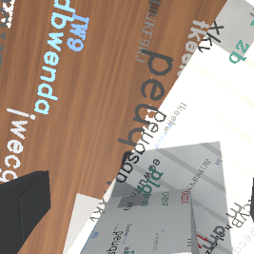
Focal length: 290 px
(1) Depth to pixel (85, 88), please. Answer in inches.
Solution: 10 inches
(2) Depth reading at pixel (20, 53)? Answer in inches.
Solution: 10 inches
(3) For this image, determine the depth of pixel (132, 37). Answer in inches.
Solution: 9 inches
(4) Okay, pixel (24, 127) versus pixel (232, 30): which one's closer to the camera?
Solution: Pixel (232, 30)
